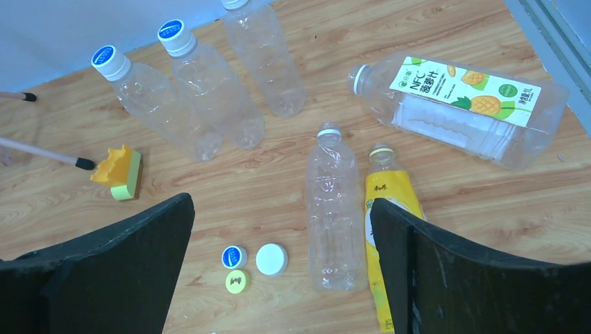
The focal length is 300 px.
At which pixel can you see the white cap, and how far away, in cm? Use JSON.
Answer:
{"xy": [272, 259], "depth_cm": 37.5}

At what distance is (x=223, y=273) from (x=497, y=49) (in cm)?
48.7

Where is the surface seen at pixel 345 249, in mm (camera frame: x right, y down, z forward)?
(60, 95, 338)

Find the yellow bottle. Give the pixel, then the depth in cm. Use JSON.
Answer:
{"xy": [392, 184], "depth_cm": 33.8}

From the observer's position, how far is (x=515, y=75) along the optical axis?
391 millimetres

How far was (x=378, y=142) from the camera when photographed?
0.409 m

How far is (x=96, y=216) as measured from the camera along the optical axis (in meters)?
0.499

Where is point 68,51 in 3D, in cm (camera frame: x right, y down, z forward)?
(-50.5, -25.6, 66.7)

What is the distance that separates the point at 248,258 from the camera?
39.7cm

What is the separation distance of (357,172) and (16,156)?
71.1 centimetres

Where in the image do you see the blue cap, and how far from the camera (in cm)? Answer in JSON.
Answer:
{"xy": [234, 257], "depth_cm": 38.7}

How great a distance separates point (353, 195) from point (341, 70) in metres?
0.220

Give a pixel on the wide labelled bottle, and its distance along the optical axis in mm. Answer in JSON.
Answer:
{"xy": [460, 108], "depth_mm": 309}

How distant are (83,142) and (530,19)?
0.793 metres

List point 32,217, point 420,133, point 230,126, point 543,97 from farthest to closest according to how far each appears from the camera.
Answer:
point 32,217, point 230,126, point 420,133, point 543,97

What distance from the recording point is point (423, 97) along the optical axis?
0.326 meters

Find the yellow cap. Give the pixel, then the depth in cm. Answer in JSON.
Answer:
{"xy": [237, 281], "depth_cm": 37.7}

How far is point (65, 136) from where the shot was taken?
0.606 m

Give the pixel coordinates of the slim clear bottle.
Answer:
(331,209)

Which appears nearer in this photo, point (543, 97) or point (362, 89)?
point (543, 97)

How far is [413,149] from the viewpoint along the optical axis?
0.391m

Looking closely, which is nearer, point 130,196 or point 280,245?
point 280,245

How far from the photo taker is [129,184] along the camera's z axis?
0.479 meters
